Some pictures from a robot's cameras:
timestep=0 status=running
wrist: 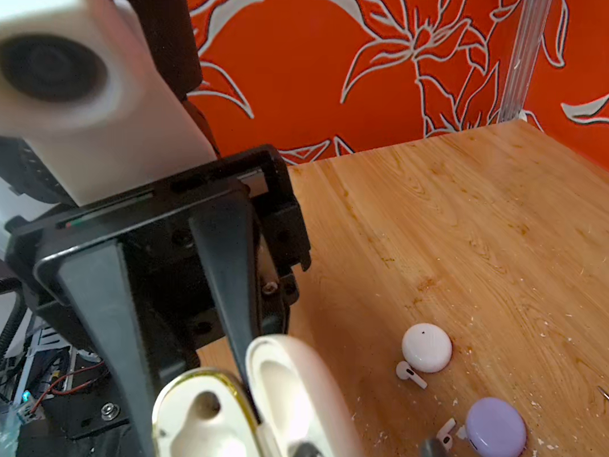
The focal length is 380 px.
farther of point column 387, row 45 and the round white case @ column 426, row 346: point column 387, row 45
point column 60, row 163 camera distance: 0.138 m
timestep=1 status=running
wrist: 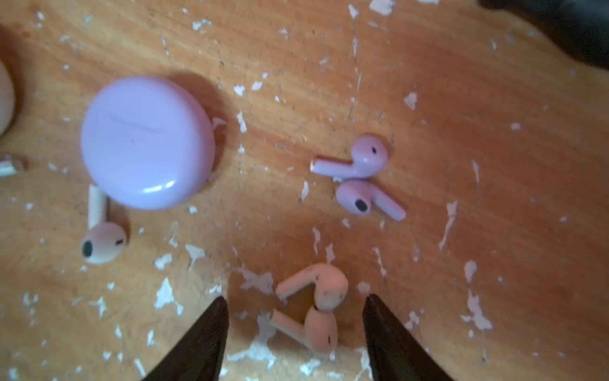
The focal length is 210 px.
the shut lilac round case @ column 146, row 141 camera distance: 0.079 m
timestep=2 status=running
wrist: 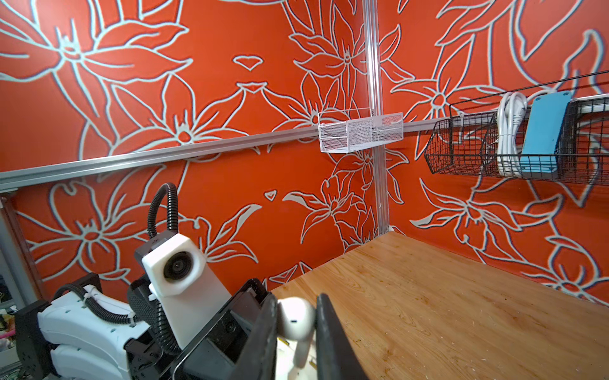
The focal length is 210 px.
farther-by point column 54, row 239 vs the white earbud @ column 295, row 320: 0.366 m
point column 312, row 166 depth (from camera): 0.743 m
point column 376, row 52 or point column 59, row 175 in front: point column 59, row 175
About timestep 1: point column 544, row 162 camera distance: 0.100 m
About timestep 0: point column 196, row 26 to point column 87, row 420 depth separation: 0.225 m
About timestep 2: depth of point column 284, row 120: 0.676 m
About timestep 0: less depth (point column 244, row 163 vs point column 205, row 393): point column 205, row 393
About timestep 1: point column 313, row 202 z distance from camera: 0.100 m
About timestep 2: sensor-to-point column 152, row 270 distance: 0.144 m
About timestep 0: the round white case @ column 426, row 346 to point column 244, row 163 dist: 0.276 m
